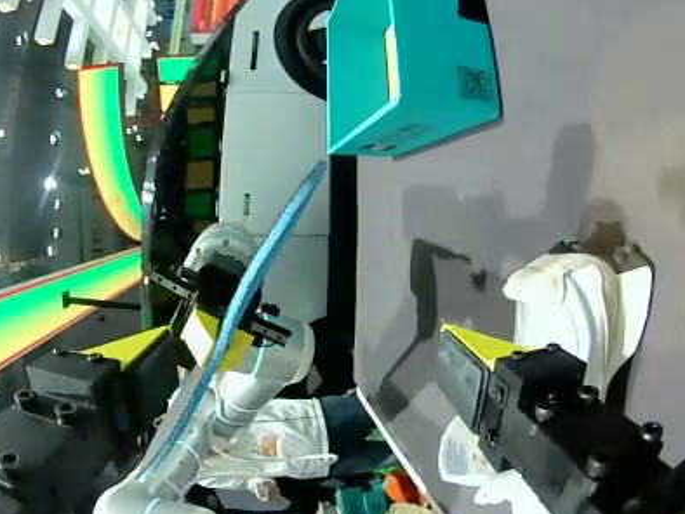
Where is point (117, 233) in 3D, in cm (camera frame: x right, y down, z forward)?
(-420.0, -32.4, 600.3)

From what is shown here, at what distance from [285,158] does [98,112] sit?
16.973ft

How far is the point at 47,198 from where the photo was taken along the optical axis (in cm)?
505.1

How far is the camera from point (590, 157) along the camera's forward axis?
27.2 centimetres

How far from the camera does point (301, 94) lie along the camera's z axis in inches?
99.85

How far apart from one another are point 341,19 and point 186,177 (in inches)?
87.69

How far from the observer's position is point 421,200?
2.054 feet

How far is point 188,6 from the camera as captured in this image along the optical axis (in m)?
5.645

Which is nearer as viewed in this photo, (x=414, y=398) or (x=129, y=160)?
(x=414, y=398)

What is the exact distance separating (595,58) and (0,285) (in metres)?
6.864

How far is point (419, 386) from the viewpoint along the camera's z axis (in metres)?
0.639

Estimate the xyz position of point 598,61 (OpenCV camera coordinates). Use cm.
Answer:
(23.5, -15.9, 23.4)

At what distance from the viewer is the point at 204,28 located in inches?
221.93

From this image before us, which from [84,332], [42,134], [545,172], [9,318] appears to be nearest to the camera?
[545,172]

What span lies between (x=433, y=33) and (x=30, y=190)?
6956 mm

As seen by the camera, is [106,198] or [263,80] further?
[106,198]

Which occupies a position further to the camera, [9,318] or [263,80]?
[9,318]

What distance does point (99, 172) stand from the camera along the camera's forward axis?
550.6cm

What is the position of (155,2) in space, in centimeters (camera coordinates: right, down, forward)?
(-377.9, -512.0, 548.8)

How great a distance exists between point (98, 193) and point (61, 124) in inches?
62.40

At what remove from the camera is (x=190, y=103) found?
239.3 centimetres

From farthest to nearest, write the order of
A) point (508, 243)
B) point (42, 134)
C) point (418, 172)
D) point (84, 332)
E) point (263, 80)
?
point (84, 332) > point (42, 134) > point (263, 80) > point (418, 172) > point (508, 243)

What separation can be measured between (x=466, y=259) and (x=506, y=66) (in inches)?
10.26
